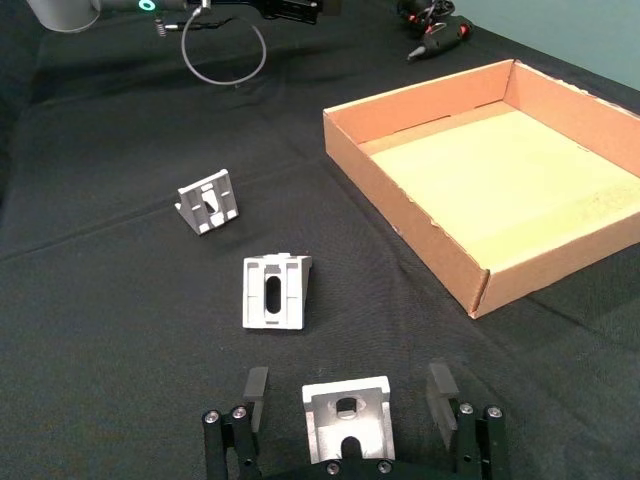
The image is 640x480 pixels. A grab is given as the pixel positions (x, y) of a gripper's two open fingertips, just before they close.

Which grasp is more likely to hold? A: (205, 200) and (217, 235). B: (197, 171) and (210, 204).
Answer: A

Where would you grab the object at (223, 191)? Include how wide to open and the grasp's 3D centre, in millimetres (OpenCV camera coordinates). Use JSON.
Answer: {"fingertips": [[168, 211], [258, 215]], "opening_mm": 68, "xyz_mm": [-77, -20, 284]}

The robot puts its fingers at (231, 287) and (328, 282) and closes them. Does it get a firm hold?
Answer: Yes

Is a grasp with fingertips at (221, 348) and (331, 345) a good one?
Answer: No

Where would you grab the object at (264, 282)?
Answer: [[229, 299], [324, 300]]

